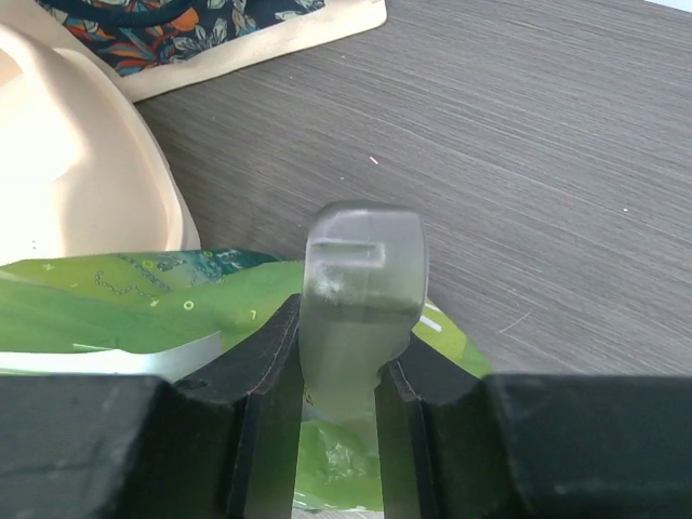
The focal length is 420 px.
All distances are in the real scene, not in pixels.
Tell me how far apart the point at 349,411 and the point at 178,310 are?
0.268ft

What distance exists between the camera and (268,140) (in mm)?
411

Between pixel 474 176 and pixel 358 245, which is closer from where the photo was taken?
pixel 358 245

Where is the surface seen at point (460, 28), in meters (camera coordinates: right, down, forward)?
(0.108, -0.220, 0.401)

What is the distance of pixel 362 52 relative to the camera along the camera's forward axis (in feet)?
1.362

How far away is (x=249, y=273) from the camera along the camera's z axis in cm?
18.9

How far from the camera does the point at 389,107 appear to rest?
1.297 feet

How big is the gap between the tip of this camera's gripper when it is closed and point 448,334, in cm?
6.2

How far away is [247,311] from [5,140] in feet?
1.350

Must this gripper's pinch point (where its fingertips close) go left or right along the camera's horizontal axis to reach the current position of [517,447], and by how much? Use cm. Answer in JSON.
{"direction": "right", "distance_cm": 1.6}

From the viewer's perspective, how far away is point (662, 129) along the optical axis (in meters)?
0.344

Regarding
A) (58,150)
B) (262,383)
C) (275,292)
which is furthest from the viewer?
(58,150)

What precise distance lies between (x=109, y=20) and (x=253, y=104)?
0.137 metres

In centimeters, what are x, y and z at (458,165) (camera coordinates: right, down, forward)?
(9.7, -8.1, 36.9)

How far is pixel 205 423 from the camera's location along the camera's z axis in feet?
0.151

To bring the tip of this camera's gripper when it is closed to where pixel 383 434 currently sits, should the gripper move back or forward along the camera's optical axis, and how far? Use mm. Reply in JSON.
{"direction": "back", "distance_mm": 51}

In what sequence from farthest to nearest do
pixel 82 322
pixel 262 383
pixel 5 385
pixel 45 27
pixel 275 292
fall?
pixel 45 27 > pixel 275 292 > pixel 82 322 > pixel 262 383 > pixel 5 385

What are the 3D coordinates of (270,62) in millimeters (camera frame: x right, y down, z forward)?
(-79, -202, 433)

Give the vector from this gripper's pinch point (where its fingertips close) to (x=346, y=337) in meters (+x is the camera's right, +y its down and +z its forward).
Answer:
(0.003, -0.001, -0.058)

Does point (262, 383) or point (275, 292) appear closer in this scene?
point (262, 383)

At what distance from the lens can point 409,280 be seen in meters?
0.081

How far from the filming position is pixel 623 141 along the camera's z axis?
347 millimetres

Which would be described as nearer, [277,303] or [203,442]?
[203,442]

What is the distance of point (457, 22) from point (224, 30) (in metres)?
0.228

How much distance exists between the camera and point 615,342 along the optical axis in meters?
0.313

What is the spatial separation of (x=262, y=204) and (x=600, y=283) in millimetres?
293

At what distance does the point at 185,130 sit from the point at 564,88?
1.192 feet
